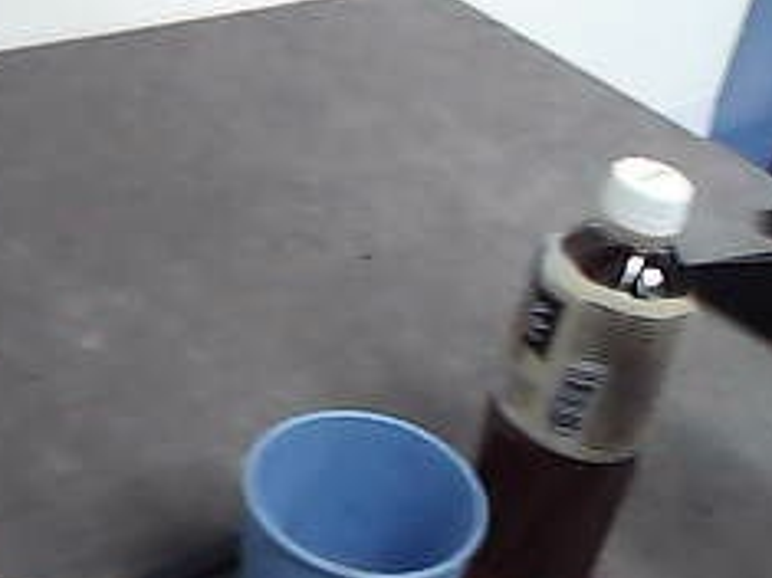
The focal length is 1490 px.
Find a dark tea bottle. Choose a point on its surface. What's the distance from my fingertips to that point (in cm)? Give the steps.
Where the fingertips would meet: pixel (461, 541), depth ≈ 12.3 cm
Dark tea bottle: pixel (569, 441), depth ≈ 58.1 cm
Ahead = object depth - fingertip depth = 58.1 - 12.3 = 45.8 cm
Right of the fingertips ≈ 4.6 cm
Down from the fingertips ≈ 7.1 cm
Distance = sqrt(ahead^2 + right^2 + down^2) = sqrt(45.8^2 + 4.6^2 + 7.1^2) = 46.6 cm
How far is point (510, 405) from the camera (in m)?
0.584
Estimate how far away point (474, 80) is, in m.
1.141
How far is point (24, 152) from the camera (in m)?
0.873
